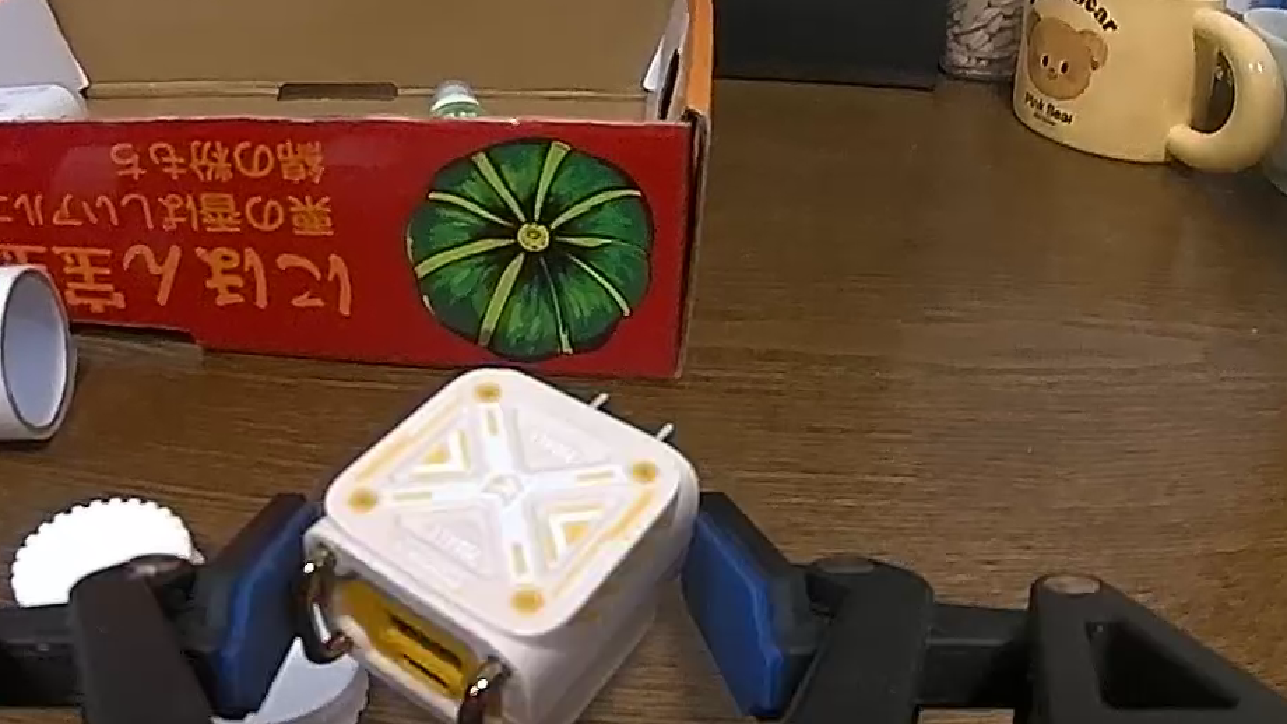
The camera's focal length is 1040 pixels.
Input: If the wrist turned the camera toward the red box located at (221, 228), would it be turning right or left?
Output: left
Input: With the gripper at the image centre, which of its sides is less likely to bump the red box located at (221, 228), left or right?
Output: right
